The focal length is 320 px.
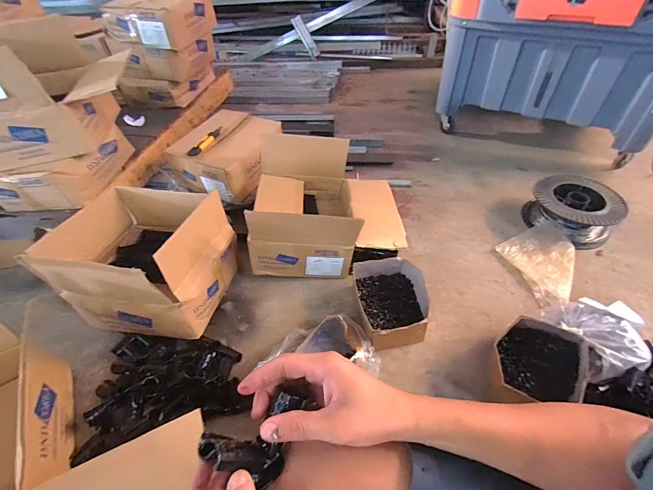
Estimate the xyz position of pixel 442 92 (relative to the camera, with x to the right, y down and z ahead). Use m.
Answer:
(0.517, -0.680, 1.432)

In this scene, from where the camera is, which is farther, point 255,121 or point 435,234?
point 255,121

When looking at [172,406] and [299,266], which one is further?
[299,266]

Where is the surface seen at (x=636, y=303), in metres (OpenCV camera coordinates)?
(0.803, 0.153, 0.832)

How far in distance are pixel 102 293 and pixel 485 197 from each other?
1186 mm

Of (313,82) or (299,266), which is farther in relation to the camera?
(313,82)

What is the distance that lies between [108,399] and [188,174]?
27.92 inches

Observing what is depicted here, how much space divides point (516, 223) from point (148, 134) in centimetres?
141.6

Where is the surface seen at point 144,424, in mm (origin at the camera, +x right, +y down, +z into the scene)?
(-390, 386, 691)

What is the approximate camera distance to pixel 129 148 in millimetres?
1132

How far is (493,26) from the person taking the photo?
1.176 metres

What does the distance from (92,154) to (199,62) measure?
0.692m

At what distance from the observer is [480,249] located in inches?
38.58

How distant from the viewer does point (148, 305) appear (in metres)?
0.703

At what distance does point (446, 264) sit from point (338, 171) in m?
0.442

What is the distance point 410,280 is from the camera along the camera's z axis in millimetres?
866

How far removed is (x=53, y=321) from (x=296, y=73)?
1.957 metres

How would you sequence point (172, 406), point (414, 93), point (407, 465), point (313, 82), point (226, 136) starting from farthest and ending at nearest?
1. point (313, 82)
2. point (414, 93)
3. point (226, 136)
4. point (172, 406)
5. point (407, 465)

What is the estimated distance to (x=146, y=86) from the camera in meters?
1.369

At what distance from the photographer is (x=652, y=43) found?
972 millimetres

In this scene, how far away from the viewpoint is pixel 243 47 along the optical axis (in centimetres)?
246.0

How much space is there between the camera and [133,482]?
532 mm

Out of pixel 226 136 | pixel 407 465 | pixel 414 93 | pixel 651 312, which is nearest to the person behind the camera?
pixel 407 465
